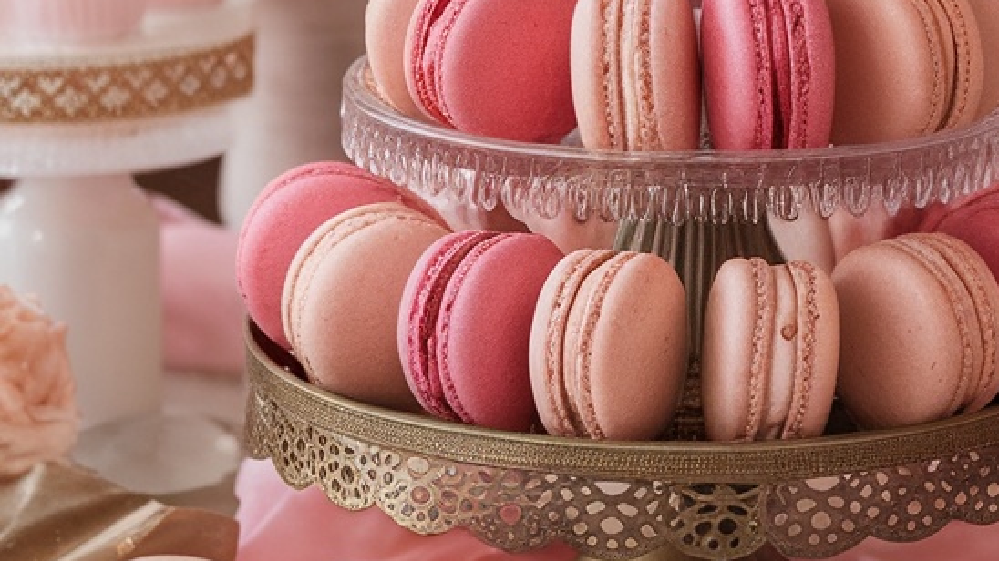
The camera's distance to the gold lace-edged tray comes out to 1011 mm.
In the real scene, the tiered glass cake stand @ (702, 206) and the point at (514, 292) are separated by 50 mm, point to point.
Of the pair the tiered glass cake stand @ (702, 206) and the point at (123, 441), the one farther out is the point at (123, 441).
